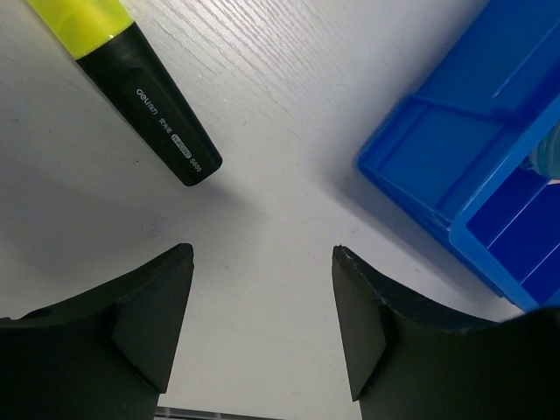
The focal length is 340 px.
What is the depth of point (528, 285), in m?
0.334
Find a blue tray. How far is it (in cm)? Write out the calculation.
Pixel: (446, 153)
Edges: (360, 155), (527, 155)
Size in the image = 527 − 360 = 167 px
Actual size ≈ 8.9 cm
Depth = focal length × actual size / size in the image = 340 × 8.9 / 167 = 18.1 cm
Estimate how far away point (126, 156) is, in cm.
16.5
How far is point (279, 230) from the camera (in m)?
0.227
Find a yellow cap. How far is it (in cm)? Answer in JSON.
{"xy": [84, 24], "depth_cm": 12.2}
